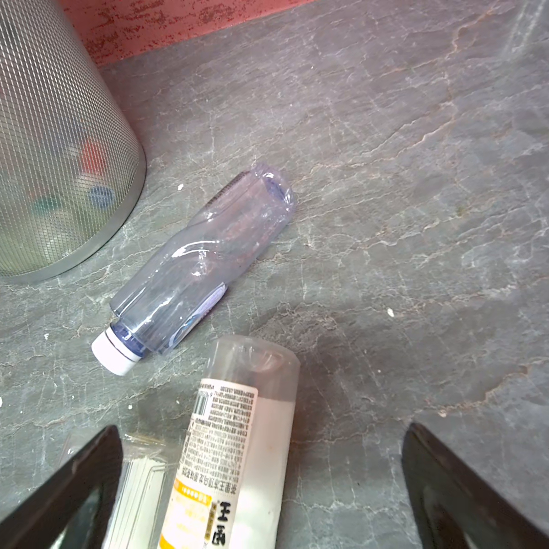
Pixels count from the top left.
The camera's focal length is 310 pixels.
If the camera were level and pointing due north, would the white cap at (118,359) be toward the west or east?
west
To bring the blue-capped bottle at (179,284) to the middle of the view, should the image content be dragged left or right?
right
